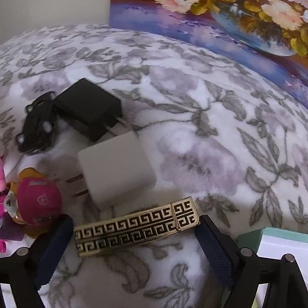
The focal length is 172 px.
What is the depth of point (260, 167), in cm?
13.1
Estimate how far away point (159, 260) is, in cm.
10.2
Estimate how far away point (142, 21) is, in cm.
26.4
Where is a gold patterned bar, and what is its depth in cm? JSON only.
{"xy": [137, 227], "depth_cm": 10.0}
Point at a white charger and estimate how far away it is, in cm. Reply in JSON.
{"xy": [117, 169], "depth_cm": 10.6}
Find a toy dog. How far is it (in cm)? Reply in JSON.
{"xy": [25, 206], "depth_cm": 8.5}
